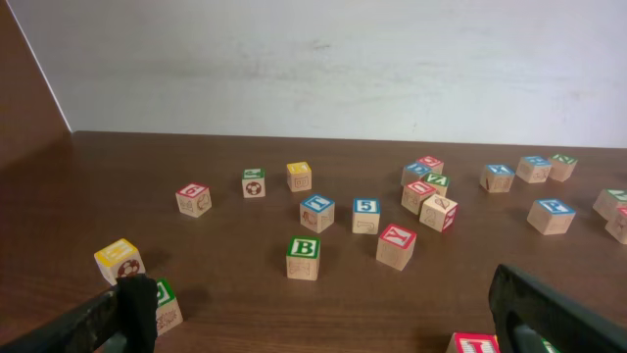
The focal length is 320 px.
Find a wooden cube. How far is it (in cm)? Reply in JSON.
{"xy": [552, 215], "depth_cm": 36.3}
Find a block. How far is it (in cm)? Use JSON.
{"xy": [119, 259], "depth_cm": 29.9}
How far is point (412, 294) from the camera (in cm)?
30.2
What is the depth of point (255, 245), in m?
0.360
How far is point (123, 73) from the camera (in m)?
0.591
